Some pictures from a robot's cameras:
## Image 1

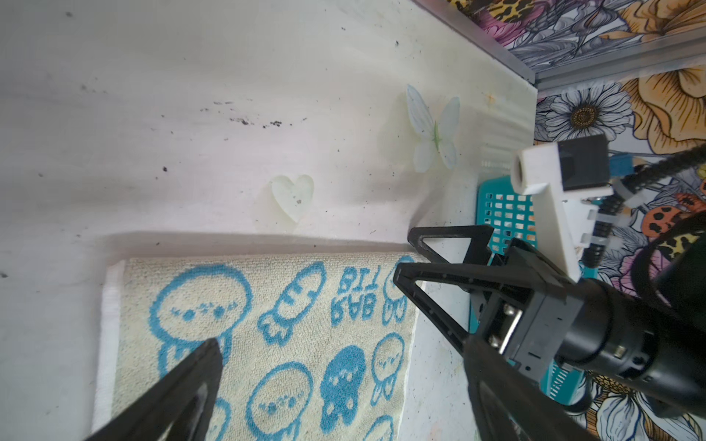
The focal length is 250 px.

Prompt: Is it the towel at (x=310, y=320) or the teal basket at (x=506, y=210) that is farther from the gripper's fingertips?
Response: the teal basket

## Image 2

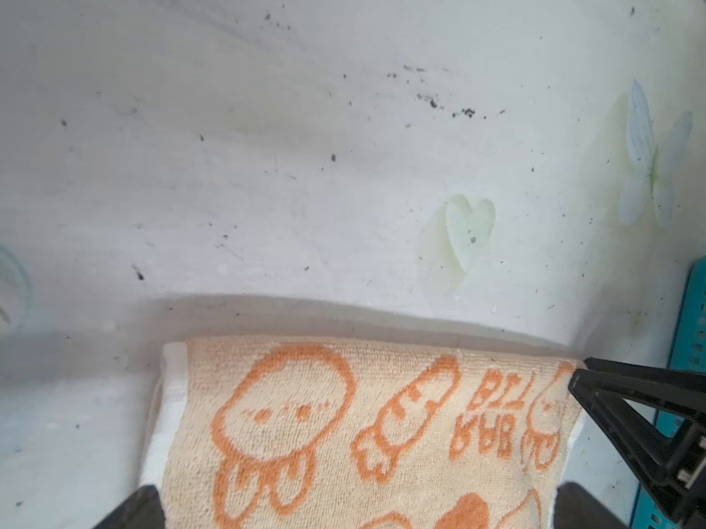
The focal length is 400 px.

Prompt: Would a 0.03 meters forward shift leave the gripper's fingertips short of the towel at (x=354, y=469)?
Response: yep

